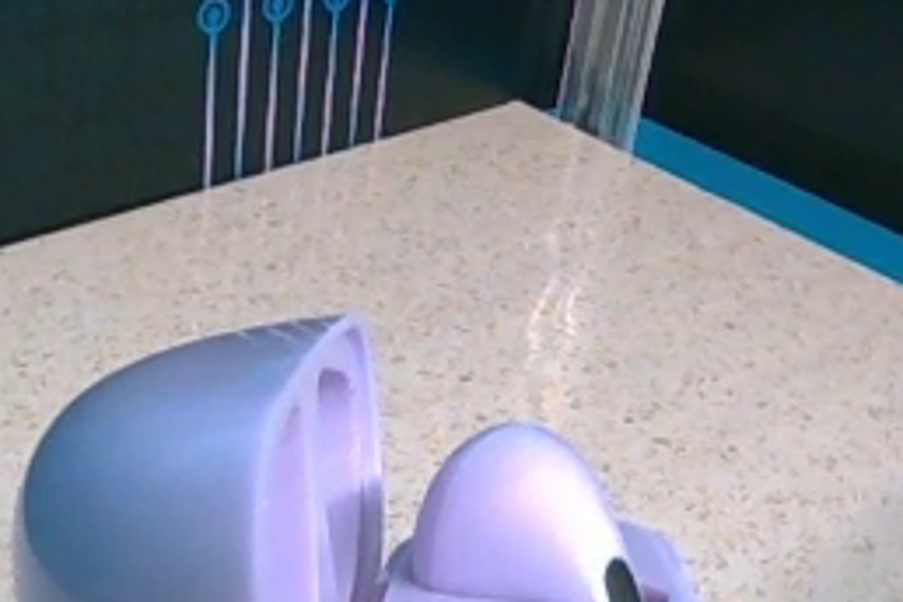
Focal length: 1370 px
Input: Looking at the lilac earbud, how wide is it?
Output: In reality, the lilac earbud is 1.2 cm wide.
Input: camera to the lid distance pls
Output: The estimated depth of the lid from the camera is 5.8 cm.
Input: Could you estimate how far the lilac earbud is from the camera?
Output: The z-distance from the camera to the lilac earbud is 7.8 cm.
